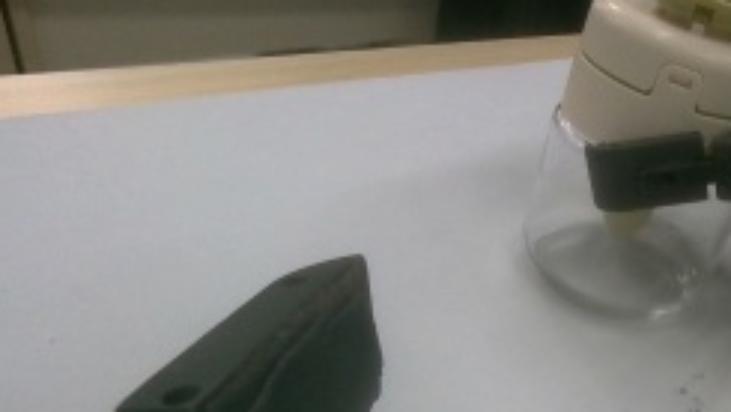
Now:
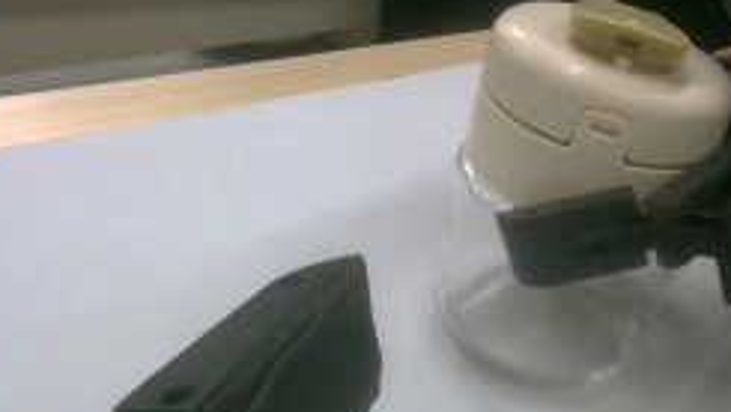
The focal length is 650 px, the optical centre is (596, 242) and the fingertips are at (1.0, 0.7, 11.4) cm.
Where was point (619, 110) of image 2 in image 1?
[694, 66]
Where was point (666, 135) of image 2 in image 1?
out of view
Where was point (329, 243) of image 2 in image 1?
[426, 196]
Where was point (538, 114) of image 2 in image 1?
[626, 69]
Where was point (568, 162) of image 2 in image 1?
[648, 109]
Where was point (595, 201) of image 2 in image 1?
[669, 140]
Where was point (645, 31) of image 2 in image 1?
[719, 1]
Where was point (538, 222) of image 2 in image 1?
[620, 153]
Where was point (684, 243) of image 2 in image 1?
out of view
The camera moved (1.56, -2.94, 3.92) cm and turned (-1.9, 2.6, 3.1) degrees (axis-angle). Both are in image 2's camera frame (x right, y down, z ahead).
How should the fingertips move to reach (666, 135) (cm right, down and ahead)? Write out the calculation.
Same point in image 1: out of view, so can't triangulate
Depth ≈ 17.7 cm
Right of the camera = (x - centre x) × depth / focal length = (666 - 596) × 17.7 / 650 = 1.9 cm
Down from the camera = (y - centre y) × depth / focal length = (135 - 242) × 17.7 / 650 = -2.9 cm
From the fingertips = (right, down, depth) - fingertips = (1.9, -2.9, 17.7) - (1.0, 0.7, 11.4) = (0.9, -3.6, 6.3) cm
If I closed now, would that point be between the fingertips? no
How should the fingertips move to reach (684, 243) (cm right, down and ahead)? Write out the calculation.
Same point in image 1: out of view, so can't triangulate
Depth ≈ 17.5 cm
Right of the camera = (x - centre x) × depth / focal length = (684 - 596) × 17.5 / 650 = 2.4 cm
Down from the camera = (y - centre y) × depth / focal length = (243 - 242) × 17.5 / 650 = 0.0 cm
From the fingertips = (right, down, depth) - fingertips = (2.4, 0.0, 17.5) - (1.0, 0.7, 11.4) = (1.4, -0.7, 6.1) cm
If I closed now, would that point be between the fingertips? no
